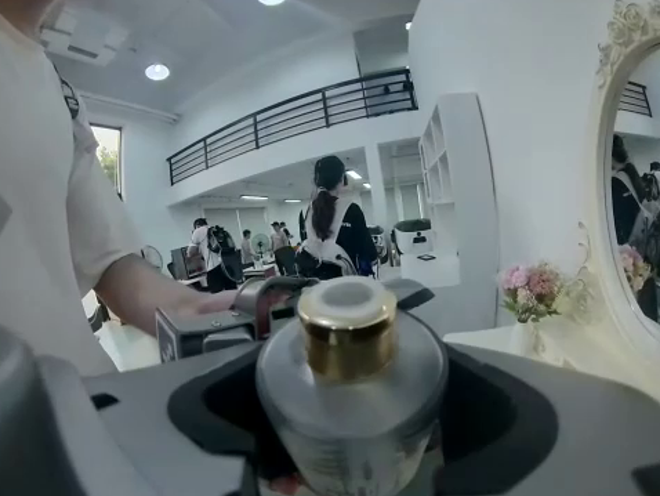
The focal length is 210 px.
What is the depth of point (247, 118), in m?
3.710
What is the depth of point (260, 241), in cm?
511.7
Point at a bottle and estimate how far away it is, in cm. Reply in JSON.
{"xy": [352, 375], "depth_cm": 7.0}
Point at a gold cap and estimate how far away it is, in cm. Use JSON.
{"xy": [347, 315], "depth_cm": 7.0}
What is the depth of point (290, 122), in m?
3.572
